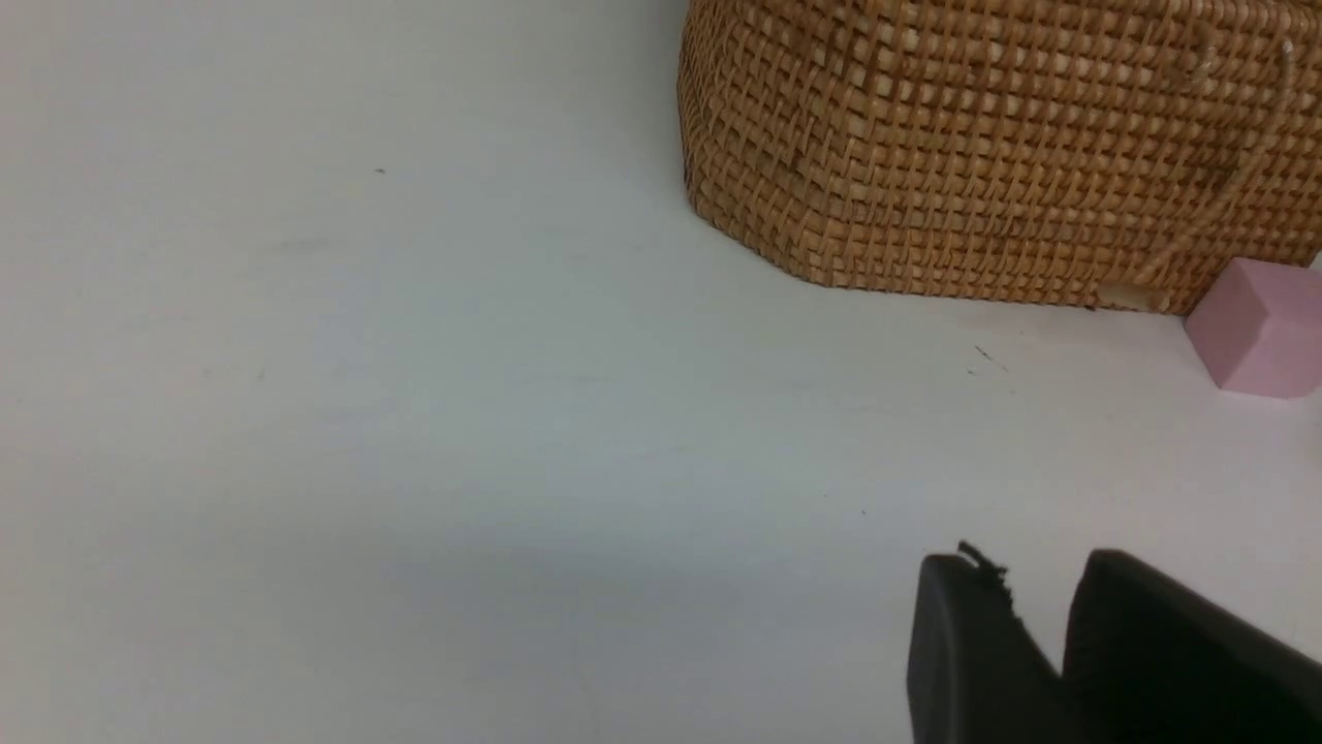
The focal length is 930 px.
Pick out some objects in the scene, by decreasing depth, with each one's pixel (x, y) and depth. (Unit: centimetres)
pink block: [1258, 329]; 32.1 cm
brown wicker basket: [1074, 152]; 30.1 cm

